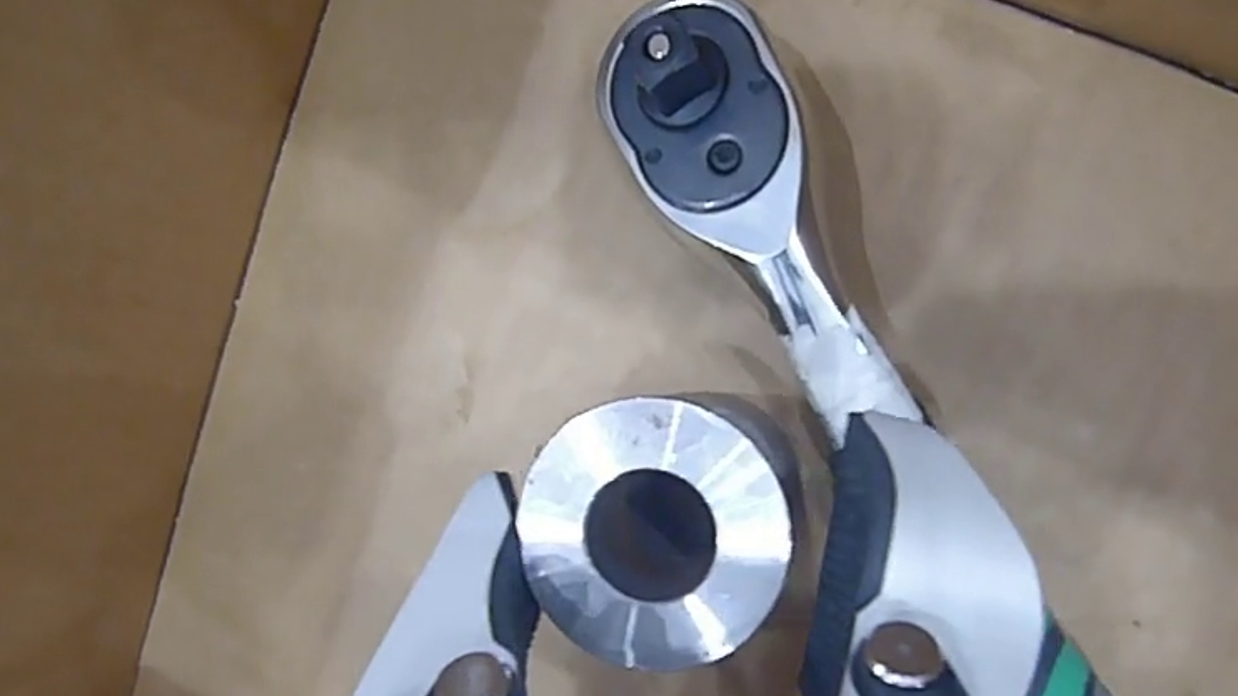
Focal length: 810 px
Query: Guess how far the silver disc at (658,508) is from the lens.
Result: 11 centimeters, roughly.
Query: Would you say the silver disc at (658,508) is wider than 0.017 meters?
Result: yes
